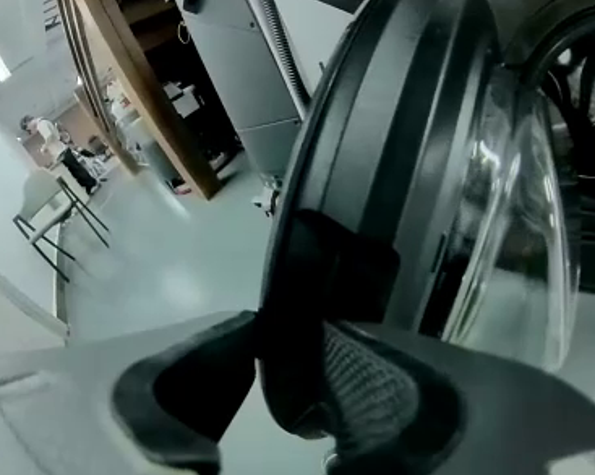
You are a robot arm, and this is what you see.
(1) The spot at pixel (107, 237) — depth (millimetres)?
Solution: Roughly 1810 mm from the viewpoint.
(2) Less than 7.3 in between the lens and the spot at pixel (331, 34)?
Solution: No
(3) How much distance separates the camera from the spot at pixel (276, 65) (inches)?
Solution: The depth is 22.1 in.
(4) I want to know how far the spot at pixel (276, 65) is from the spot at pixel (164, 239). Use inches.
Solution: Straight line: 49.2 in.
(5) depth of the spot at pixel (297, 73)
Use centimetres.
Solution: Estimated at 56.1 cm.
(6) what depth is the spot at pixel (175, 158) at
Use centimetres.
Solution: Somewhere near 128.9 cm.
